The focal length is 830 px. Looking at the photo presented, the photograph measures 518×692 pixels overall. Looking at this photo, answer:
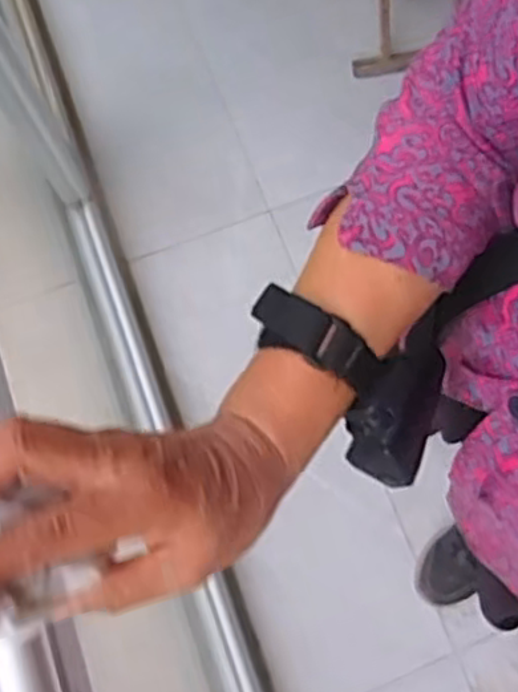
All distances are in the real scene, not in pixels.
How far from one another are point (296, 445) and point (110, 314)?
3.736 ft

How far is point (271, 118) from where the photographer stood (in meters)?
1.656

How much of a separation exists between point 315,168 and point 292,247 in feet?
0.683

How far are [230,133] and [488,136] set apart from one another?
1.299m

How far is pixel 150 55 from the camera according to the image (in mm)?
1654

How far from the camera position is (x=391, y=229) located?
40.2 cm

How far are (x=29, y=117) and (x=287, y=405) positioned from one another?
1.254 metres

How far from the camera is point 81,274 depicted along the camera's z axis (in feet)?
5.014

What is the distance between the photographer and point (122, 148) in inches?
62.86

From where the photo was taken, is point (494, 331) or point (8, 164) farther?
point (8, 164)

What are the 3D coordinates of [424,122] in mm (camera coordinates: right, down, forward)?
(83, -113, 404)

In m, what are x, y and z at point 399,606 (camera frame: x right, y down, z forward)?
(0.236, 0.424, 1.444)

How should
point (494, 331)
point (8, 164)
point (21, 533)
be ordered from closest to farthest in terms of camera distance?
point (21, 533) < point (494, 331) < point (8, 164)

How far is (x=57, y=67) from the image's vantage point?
157.3cm

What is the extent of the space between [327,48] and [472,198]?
138.6 cm

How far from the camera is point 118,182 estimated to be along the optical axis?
1569 millimetres

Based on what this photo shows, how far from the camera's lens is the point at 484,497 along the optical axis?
1.633ft

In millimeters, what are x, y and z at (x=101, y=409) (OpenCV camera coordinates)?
(-257, 97, 1415)

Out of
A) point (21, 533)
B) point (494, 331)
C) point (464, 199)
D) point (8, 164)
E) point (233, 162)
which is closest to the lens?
point (21, 533)

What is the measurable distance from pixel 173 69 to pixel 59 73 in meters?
0.229

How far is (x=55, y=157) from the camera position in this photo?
151.6 cm
